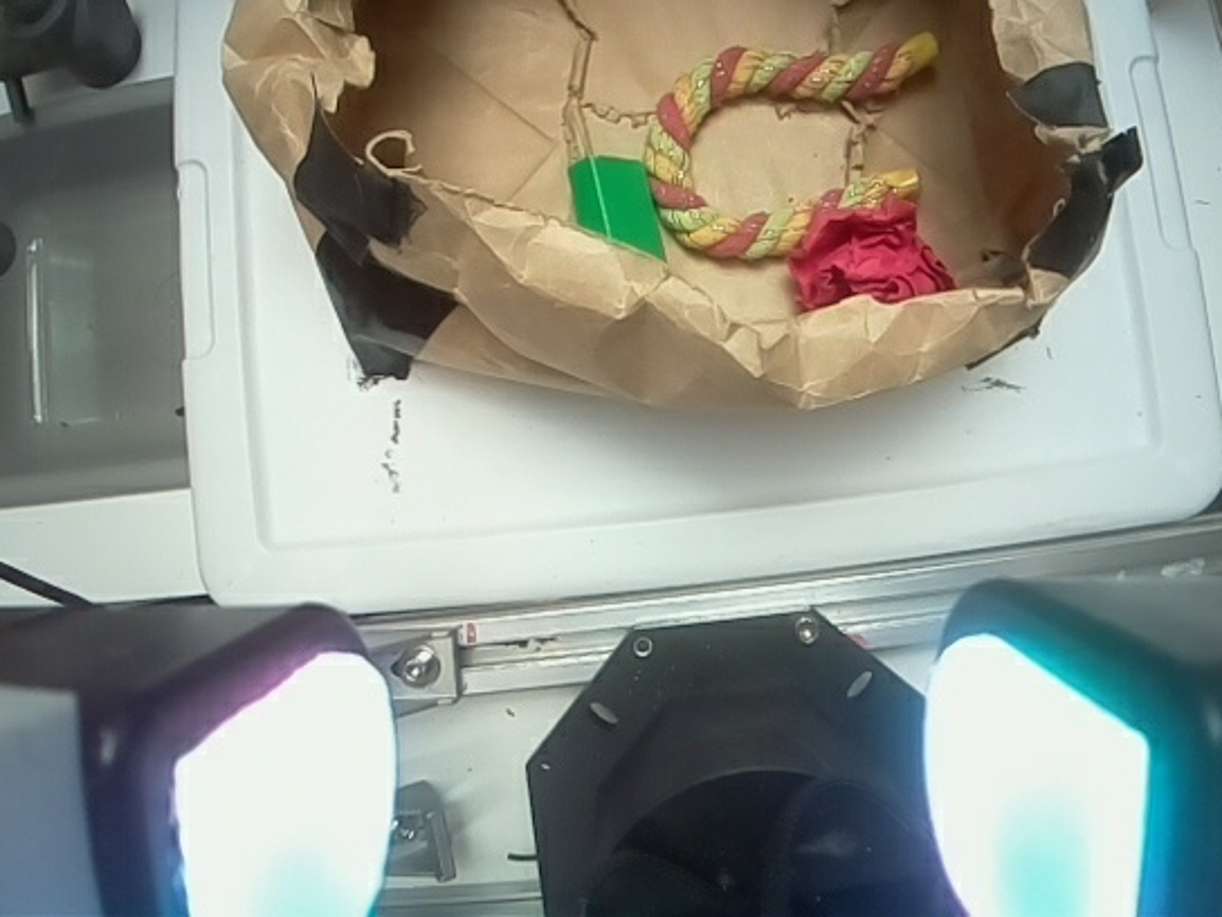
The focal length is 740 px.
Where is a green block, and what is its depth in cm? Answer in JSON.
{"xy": [614, 198], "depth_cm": 26.7}
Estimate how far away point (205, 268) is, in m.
0.295
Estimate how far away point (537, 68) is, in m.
0.302
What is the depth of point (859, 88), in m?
0.283
